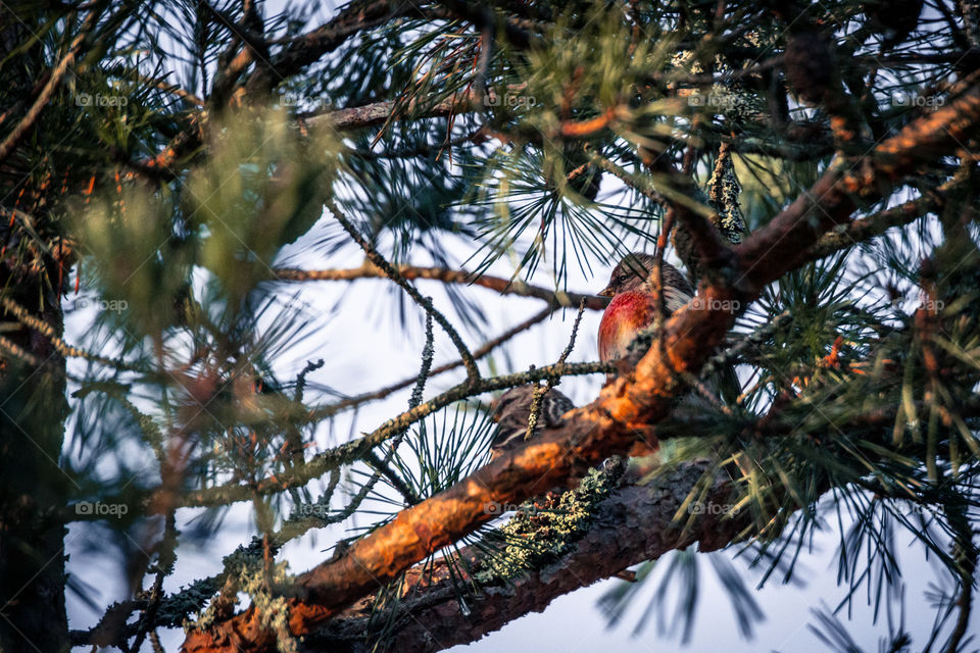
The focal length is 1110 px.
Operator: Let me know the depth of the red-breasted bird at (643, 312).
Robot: 66.9 centimeters.
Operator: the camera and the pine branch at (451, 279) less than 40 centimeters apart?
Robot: No.
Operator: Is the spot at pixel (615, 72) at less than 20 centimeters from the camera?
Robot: No.
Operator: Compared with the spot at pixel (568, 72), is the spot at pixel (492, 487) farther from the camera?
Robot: Yes.
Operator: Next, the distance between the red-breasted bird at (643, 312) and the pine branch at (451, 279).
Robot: 11.9 centimeters.
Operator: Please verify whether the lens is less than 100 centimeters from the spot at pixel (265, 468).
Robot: Yes.
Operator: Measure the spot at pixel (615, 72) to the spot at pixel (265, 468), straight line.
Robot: 20.2 centimeters.
